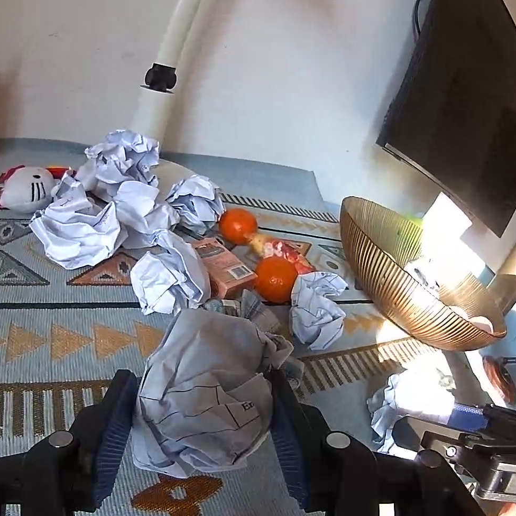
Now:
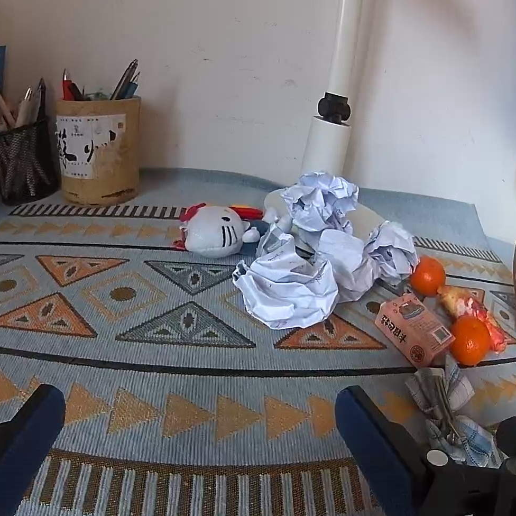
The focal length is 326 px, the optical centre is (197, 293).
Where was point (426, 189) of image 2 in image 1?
[259, 155]
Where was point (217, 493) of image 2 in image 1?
[5, 407]
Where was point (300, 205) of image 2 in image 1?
[102, 161]
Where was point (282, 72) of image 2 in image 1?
[121, 46]
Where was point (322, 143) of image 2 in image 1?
[145, 109]
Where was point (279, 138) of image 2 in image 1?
[110, 107]
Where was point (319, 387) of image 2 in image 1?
[105, 317]
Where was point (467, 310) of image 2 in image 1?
[275, 252]
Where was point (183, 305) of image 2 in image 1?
out of view
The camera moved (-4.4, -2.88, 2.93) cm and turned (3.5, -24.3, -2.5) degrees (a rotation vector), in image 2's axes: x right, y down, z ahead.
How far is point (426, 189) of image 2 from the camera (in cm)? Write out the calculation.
Same point in image 1: (259, 155)
Lens distortion: too large to triangulate
Estimated depth ≈ 39.5 cm
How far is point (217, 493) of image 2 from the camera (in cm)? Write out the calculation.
Same point in image 1: (5, 407)
Lens distortion: too large to triangulate
Estimated depth ≈ 12.9 cm
